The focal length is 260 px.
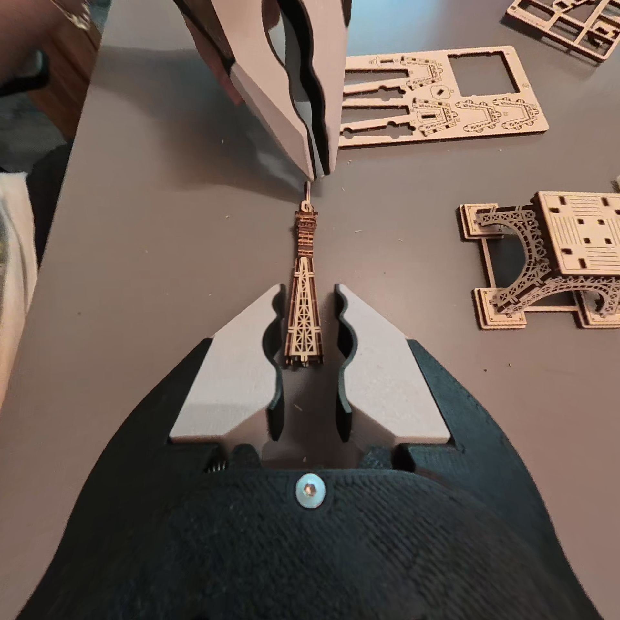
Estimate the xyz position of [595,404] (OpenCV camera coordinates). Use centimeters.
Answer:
(15.7, 5.2, 14.3)

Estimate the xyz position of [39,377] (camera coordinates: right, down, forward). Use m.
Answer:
(-0.151, 0.038, 0.145)

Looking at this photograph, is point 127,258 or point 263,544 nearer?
point 263,544

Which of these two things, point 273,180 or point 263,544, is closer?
point 263,544

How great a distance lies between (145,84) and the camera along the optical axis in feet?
0.674

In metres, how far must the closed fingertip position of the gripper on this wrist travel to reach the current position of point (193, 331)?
0.074

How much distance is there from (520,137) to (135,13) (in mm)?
338

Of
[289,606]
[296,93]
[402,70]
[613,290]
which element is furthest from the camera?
[402,70]

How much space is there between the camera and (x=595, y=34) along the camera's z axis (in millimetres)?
218

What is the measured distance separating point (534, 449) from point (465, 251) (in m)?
0.117

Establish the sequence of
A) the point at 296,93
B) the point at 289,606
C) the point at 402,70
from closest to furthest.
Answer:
the point at 289,606 → the point at 296,93 → the point at 402,70

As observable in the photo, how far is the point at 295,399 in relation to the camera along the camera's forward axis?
0.143 m

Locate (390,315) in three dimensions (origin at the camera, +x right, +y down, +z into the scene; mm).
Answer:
(49, 3, 157)

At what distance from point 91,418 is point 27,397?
0.126 feet

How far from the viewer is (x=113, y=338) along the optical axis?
152 millimetres

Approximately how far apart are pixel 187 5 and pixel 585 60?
1.022 ft

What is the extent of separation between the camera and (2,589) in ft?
0.391

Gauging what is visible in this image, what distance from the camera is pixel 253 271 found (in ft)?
0.537

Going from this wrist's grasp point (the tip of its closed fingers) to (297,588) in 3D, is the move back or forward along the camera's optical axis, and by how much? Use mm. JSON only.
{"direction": "back", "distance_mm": 114}

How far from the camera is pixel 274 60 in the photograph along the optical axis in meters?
0.126

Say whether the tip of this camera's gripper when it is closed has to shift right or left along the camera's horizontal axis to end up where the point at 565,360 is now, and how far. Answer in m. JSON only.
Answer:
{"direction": "right", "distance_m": 0.147}

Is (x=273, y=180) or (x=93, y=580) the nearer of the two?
(x=93, y=580)

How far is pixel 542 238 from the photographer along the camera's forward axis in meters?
0.135

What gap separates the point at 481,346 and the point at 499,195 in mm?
110

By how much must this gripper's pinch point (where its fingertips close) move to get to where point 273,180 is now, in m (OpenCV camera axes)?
(-0.026, -0.077, 0.030)

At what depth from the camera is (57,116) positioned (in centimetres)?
66.6

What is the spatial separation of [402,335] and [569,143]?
0.751 feet
